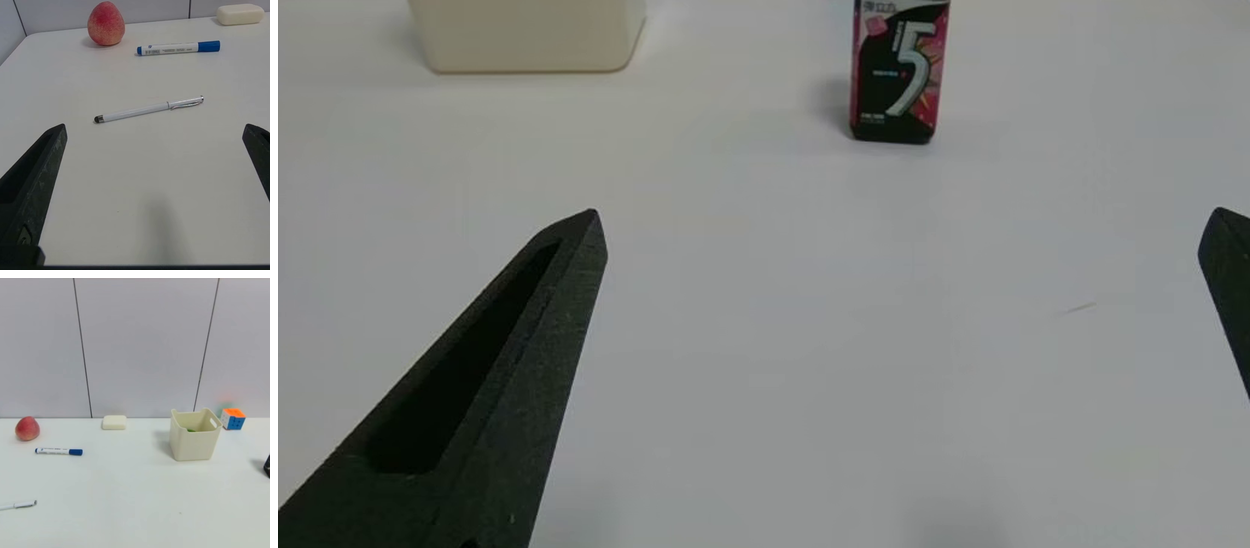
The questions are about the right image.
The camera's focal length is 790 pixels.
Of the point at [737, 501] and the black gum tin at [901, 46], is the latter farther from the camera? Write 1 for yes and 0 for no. 1
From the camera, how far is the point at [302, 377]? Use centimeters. 27.2 centimeters.
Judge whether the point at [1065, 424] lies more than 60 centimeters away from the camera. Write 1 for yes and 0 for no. 0
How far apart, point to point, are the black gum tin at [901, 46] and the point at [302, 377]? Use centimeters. 26.2 centimeters.
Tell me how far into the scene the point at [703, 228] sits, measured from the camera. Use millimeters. 329 millimeters.
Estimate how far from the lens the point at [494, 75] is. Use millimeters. 445 millimeters.
